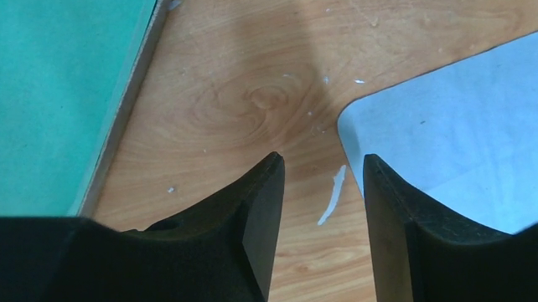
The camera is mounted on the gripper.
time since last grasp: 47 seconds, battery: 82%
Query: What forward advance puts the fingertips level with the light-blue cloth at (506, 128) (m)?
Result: 0.024 meters
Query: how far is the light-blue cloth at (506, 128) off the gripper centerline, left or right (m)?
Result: right 0.087 meters
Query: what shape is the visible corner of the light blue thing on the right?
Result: rounded
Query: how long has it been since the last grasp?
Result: 47 seconds
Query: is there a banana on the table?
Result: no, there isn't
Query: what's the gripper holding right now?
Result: it doesn't look like it's holding anything.
